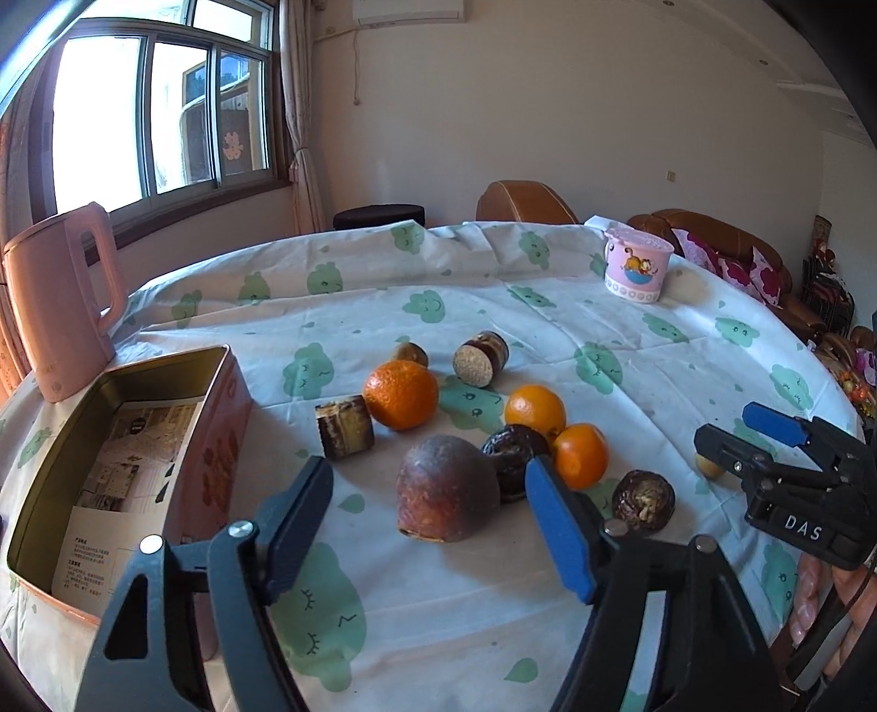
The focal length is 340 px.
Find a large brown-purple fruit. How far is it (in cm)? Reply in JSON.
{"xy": [445, 485], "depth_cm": 12.7}
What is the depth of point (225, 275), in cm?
36.1
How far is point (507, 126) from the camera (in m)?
1.874
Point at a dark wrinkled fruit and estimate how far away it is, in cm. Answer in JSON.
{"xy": [644, 498], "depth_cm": 13.3}
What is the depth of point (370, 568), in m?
0.134
